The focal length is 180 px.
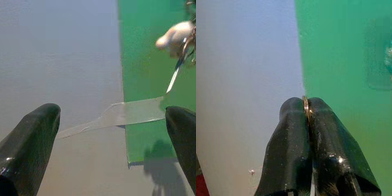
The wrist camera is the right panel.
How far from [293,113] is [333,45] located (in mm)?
133

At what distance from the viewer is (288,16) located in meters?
0.23

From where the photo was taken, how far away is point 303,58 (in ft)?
0.73

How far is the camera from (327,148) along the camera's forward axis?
0.201 ft

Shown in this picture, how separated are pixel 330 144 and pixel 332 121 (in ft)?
0.04

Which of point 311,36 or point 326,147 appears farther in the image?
point 311,36

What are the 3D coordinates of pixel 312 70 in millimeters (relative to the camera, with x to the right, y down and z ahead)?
(23, -33, 218)

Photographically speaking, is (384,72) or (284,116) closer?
(284,116)

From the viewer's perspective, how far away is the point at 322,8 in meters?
0.18

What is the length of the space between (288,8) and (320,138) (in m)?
0.20

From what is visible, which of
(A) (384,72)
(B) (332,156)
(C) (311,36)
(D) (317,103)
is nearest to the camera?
(B) (332,156)

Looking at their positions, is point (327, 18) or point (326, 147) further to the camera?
point (327, 18)

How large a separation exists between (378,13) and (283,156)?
0.14 m

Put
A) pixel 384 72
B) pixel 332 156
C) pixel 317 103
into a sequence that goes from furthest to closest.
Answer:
pixel 384 72 > pixel 317 103 > pixel 332 156

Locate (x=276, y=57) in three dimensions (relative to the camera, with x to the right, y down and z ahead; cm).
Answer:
(-2.6, -6.0, 26.4)

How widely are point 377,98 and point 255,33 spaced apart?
210 mm

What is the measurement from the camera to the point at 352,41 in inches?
6.70

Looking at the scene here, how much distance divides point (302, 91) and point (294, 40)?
0.215ft

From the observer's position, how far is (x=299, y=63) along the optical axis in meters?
0.23

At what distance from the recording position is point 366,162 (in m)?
0.06

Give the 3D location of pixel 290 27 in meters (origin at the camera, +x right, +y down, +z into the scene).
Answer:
(-0.005, -0.090, 0.228)

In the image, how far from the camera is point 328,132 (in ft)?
0.22

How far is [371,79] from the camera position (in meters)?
0.17
